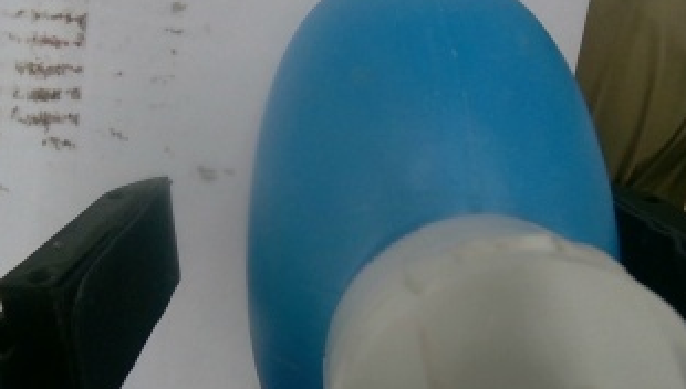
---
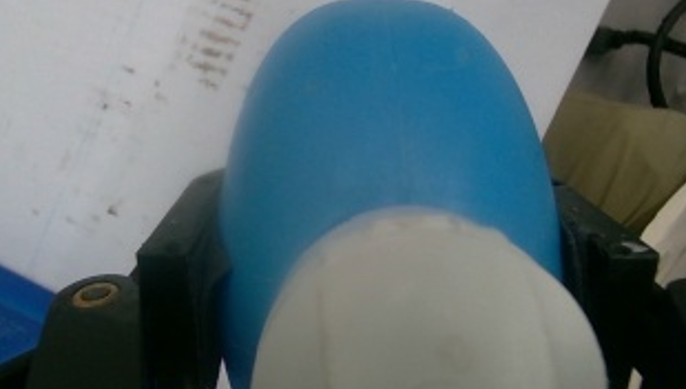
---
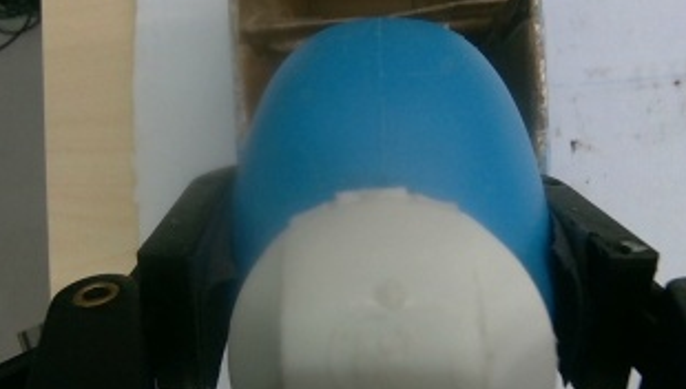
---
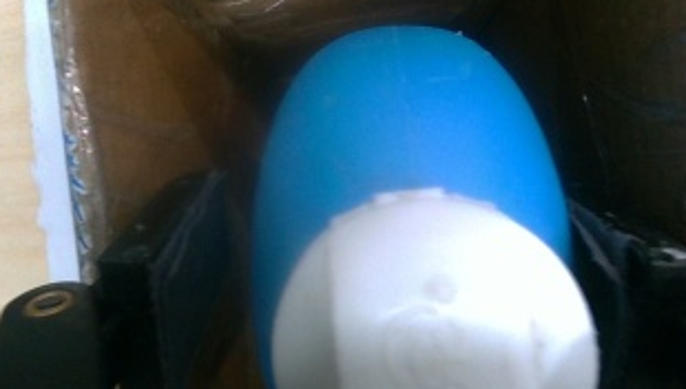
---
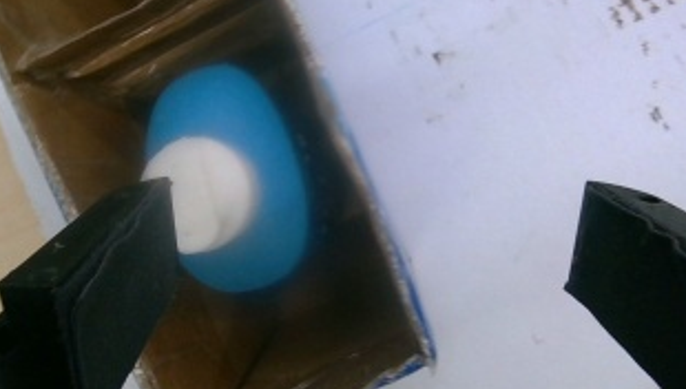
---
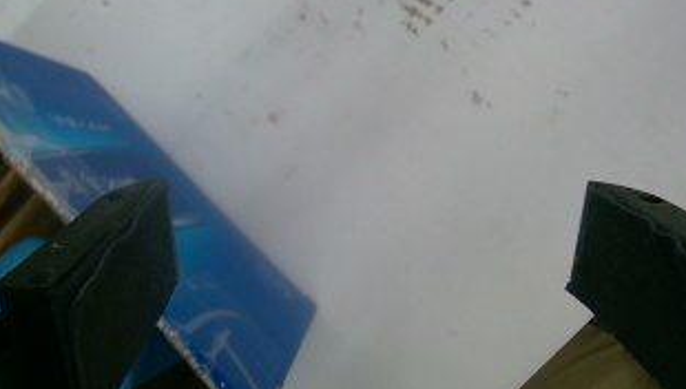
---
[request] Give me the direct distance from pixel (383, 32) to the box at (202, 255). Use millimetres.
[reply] 197 millimetres.
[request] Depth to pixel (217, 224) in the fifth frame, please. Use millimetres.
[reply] 131 millimetres.
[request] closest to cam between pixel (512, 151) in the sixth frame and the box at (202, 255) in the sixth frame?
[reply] The box at (202, 255) in the sixth frame.
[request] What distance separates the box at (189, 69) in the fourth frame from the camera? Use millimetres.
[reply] 123 millimetres.
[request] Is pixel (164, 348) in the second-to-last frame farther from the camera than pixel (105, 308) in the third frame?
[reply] Yep.
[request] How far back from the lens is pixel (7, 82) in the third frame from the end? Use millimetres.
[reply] 268 millimetres.
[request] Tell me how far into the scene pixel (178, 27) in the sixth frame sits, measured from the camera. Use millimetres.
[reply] 344 millimetres.
